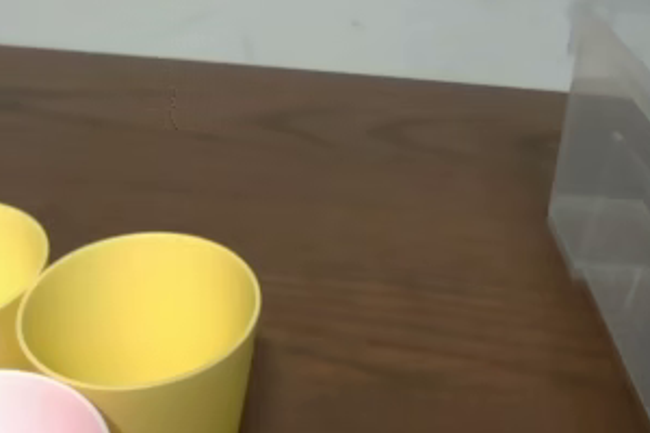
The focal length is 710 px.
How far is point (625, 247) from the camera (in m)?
0.339
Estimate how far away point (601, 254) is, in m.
0.371
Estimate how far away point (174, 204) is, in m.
0.426
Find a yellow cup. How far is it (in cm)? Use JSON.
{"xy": [141, 308], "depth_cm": 27.4}
